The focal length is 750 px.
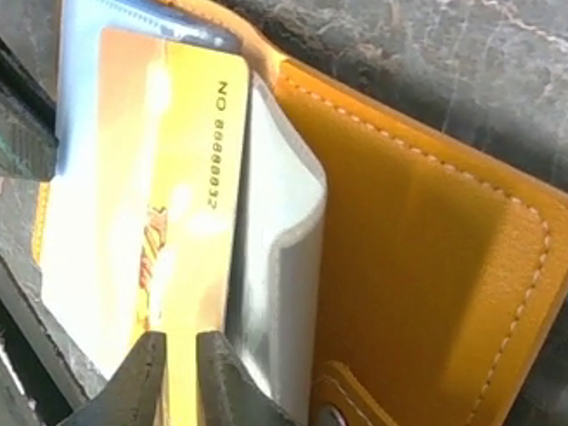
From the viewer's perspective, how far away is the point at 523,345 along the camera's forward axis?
0.11 m

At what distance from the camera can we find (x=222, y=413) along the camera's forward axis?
101 millimetres

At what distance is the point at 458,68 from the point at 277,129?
0.102ft

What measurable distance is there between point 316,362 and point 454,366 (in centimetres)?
3.2

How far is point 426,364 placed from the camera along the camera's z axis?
0.12 metres

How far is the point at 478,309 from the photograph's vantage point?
117 mm

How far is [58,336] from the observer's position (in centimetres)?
24.2

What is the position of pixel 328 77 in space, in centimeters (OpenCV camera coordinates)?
(0.7, -2.4, 13.6)

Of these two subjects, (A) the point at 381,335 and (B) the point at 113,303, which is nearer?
(A) the point at 381,335

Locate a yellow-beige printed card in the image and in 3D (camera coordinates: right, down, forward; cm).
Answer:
[170, 187], at (-2.4, -0.5, 15.7)

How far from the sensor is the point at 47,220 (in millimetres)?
207

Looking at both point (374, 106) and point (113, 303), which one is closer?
point (374, 106)

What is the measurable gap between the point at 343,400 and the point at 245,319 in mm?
25

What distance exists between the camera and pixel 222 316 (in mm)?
149

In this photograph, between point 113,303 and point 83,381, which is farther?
point 83,381

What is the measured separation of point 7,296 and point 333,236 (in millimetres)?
194

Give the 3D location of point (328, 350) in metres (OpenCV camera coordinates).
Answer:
(0.008, 0.026, 0.141)

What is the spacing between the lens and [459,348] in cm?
12.0

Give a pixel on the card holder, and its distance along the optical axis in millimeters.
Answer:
[430,274], 122 millimeters
